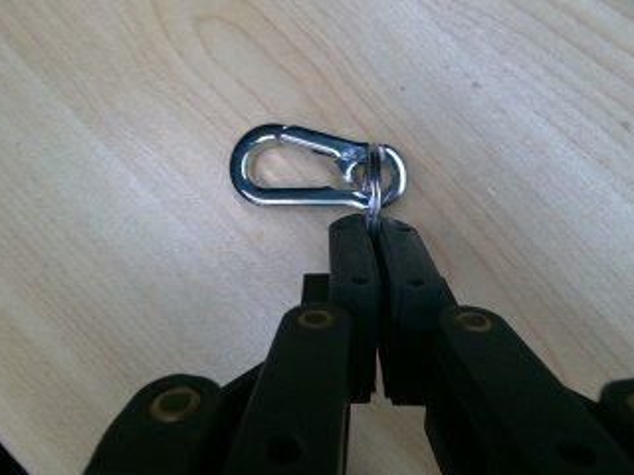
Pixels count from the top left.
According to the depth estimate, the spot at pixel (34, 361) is 136 mm from the camera.
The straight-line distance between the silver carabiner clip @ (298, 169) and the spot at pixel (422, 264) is 54 mm.
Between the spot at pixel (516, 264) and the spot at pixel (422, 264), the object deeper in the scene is the spot at pixel (516, 264).
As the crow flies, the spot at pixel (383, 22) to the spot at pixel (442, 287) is 81 mm.
